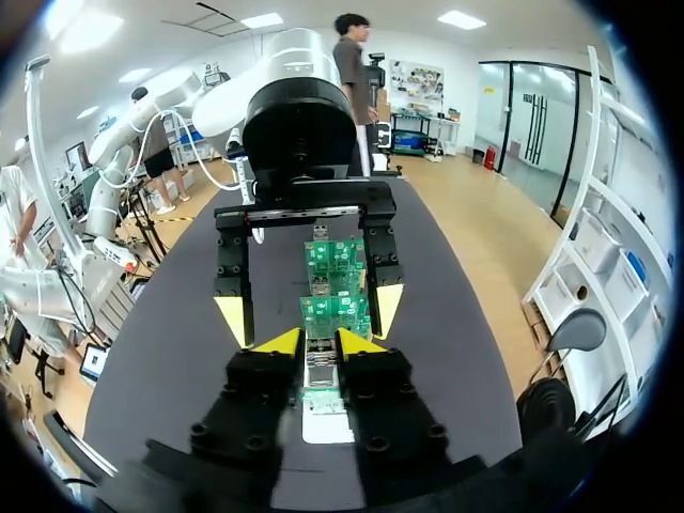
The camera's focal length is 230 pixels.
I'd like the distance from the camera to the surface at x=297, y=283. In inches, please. It's roughly 15.5 inches from the lens.
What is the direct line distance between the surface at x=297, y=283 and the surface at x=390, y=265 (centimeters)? Estimated: 26.8 centimeters.
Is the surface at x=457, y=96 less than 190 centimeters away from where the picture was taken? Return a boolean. False
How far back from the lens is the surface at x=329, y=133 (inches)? The depth is 4.5 inches.
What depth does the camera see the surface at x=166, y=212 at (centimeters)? It's about 234.4 centimeters away.
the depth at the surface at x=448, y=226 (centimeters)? Around 179.7 centimeters.
